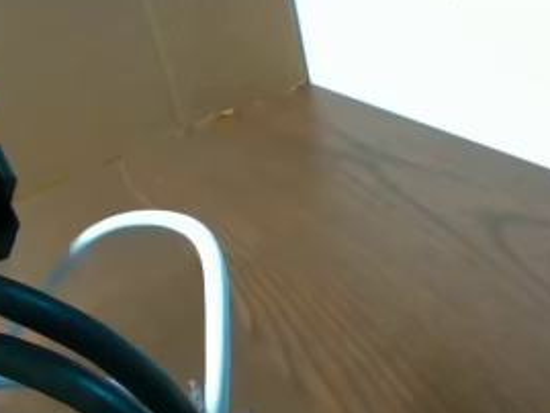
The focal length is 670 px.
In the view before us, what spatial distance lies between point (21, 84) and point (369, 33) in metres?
0.48

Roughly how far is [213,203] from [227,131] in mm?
223

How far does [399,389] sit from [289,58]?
2.274 feet

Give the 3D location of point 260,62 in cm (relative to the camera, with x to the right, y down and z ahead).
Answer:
(-2.6, -22.1, 104.2)

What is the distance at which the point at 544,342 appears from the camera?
488mm

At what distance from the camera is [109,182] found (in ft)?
3.01

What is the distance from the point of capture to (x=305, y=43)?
1.06 m

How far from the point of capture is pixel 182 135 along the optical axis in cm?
101.4

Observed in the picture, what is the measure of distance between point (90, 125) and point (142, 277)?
1.211 ft

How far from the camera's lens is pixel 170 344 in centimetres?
56.6

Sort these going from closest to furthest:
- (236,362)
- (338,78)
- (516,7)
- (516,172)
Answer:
(236,362) < (516,7) < (516,172) < (338,78)

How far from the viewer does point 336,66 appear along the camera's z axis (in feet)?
3.31

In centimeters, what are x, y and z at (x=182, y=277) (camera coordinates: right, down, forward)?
(-9.4, 7.1, 66.1)

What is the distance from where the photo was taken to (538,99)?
681 mm

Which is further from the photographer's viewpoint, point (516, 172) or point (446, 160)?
point (446, 160)

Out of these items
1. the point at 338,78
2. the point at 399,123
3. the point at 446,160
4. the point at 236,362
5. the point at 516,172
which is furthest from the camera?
the point at 338,78

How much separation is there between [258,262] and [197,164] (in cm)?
28.7

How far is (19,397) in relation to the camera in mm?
544

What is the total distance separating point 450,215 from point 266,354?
0.24 metres

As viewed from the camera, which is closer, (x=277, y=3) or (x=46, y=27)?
(x=46, y=27)

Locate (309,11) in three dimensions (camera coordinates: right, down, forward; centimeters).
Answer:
(4.8, -28.9, 101.5)

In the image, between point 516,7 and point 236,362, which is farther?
point 516,7

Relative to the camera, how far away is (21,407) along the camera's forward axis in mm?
529
